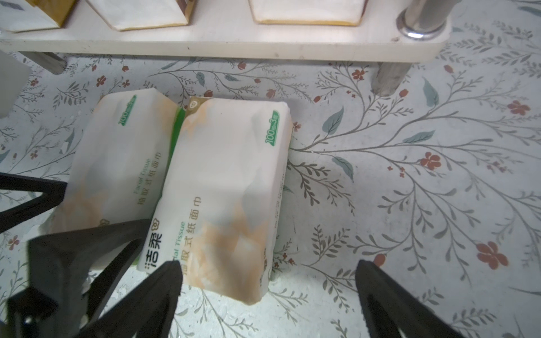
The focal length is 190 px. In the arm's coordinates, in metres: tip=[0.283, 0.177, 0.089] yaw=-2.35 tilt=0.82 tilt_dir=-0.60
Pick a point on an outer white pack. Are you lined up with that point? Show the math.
Outer white pack: at (119, 167)
Where the gripper would land if lowered vertically: (285, 258)
Offset right in the image ≈ -0.119 m
Offset up in the image ≈ 0.062 m
Image right, in the arm's axes = (cos(yaw), sin(yaw)) = (cos(-2.35), sin(-2.35)) = (-0.703, -0.711)
Image up, in the arm's axes = (-sin(yaw), cos(yaw)) = (0.711, -0.703)
Move = offset right * image right + offset up * image up = -0.119 * (-0.703, -0.711) + 0.062 * (0.711, -0.703) = (0.128, 0.041) m
Goal = tip + move = (0.283, 0.177) + (0.128, 0.041) = (0.411, 0.218) m
Length of the move = sqrt(0.128^2 + 0.041^2) = 0.134 m
Lined up (within 0.02 m)? 0.134 >= 0.02, so no
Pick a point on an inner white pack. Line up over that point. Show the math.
Inner white pack: at (215, 222)
Where the gripper would land if lowered vertically: (285, 258)
Offset right in the image ≈ -0.041 m
Offset up in the image ≈ 0.024 m
Image right, in the arm's axes = (cos(yaw), sin(yaw)) = (cos(-2.35), sin(-2.35)) = (-0.703, -0.711)
Image up, in the arm's axes = (-sin(yaw), cos(yaw)) = (0.711, -0.703)
Move = offset right * image right + offset up * image up = -0.041 * (-0.703, -0.711) + 0.024 * (0.711, -0.703) = (0.046, 0.012) m
Goal = tip + move = (0.283, 0.177) + (0.046, 0.012) = (0.329, 0.189) m
Length of the move = sqrt(0.046^2 + 0.012^2) = 0.048 m
Lined up to begin with (within 0.02 m)? 0.048 >= 0.02, so no
